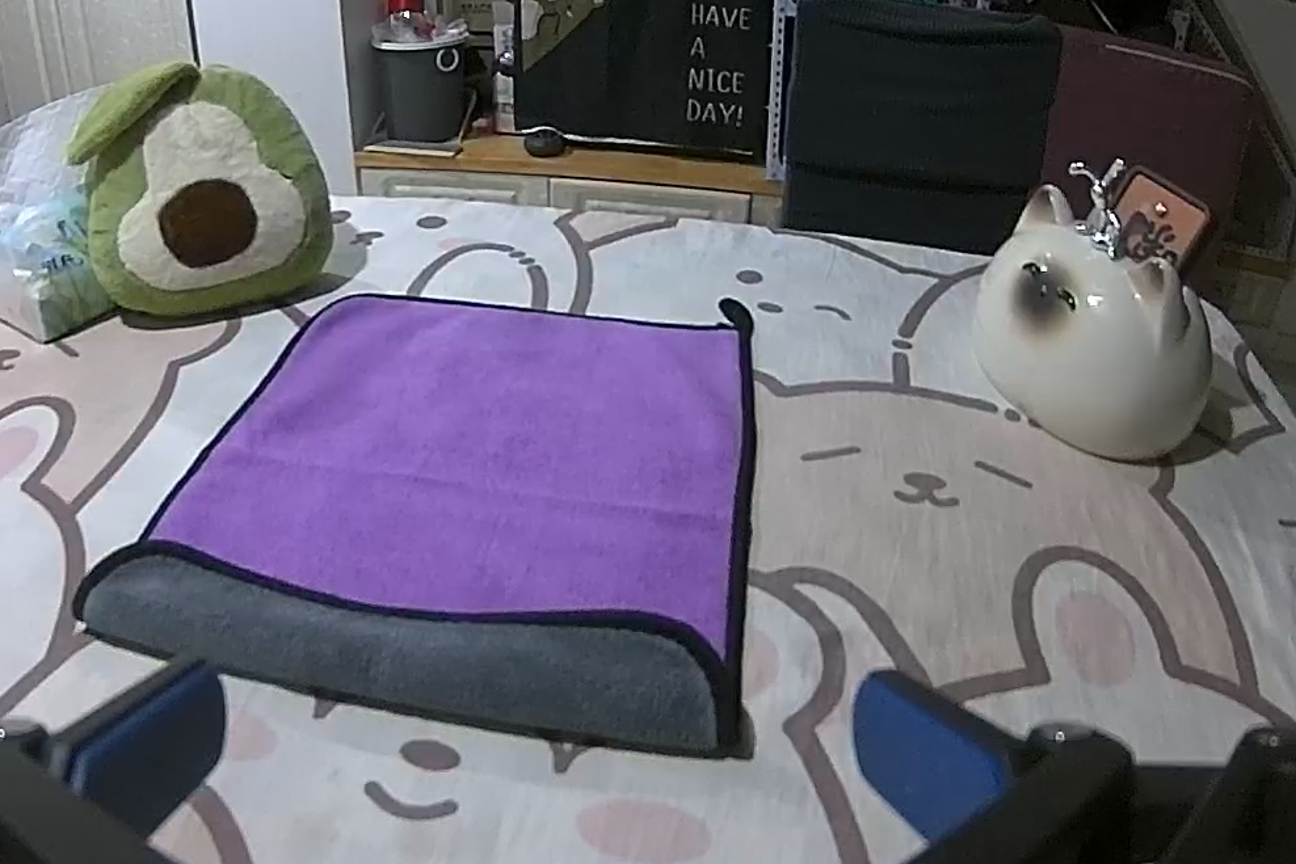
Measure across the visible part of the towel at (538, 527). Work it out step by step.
Actual span ≈ 30.4 cm
Edge pixels: (150, 519), (751, 532)
Apparent span = √((751 − 150)² + (532 − 519)²) = 601 px
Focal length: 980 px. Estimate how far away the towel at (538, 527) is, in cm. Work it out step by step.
Distance = focal length × actual span ÷ apparent span = 980 × 30.4 ÷ 601 = 49.6 cm
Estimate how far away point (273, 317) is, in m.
0.660
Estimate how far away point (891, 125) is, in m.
1.237
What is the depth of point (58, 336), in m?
0.648
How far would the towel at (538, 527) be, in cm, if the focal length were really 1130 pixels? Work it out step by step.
Distance = focal length × actual span ÷ apparent span = 1130 × 30.4 ÷ 601 = 57.2 cm
